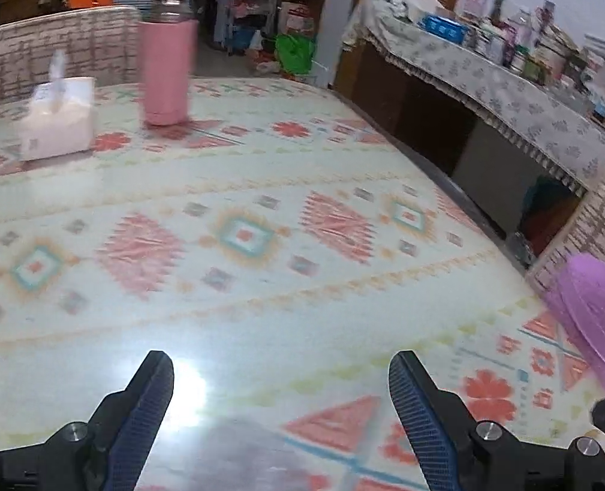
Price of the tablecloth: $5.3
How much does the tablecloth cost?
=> The tablecloth costs $5.3.
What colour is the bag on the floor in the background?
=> Bright green
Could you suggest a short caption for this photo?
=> Gripper over a patterned dining table
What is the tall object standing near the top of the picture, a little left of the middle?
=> A thermos or bottle
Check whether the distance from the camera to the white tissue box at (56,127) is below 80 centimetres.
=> Yes.
